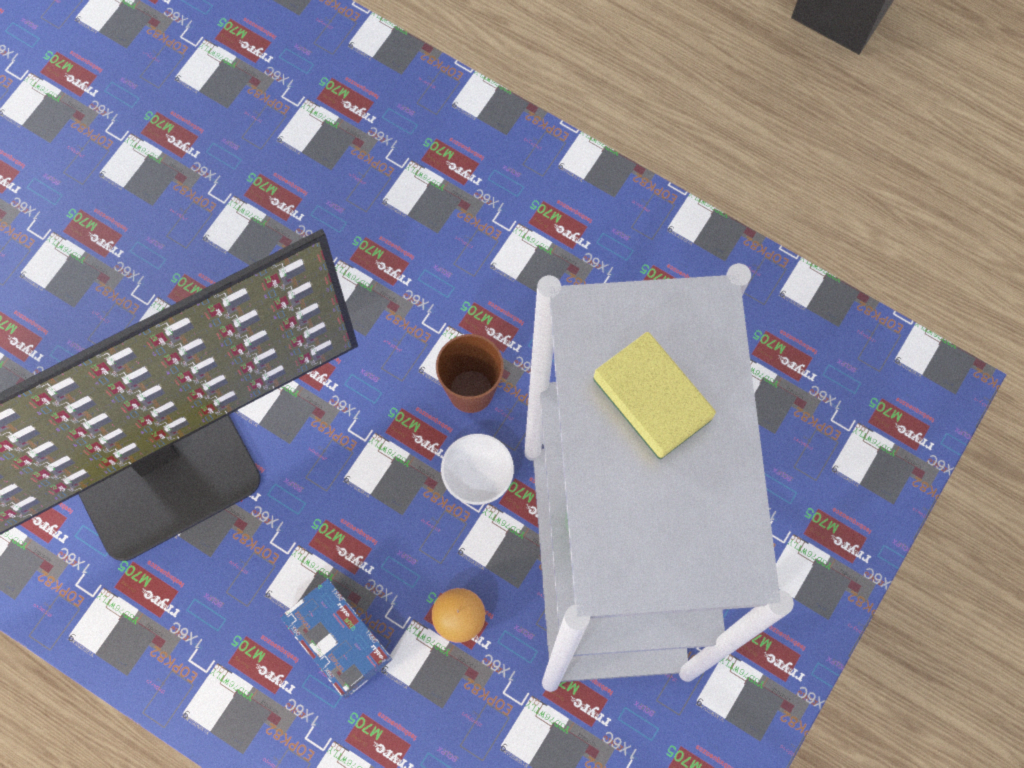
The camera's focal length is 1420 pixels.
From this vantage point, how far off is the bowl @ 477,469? 1.88 meters
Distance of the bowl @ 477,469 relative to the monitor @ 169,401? 0.43 meters
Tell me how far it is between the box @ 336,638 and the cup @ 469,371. 0.40 meters
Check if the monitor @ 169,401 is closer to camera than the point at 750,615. No
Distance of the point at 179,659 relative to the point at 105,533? 0.19 meters
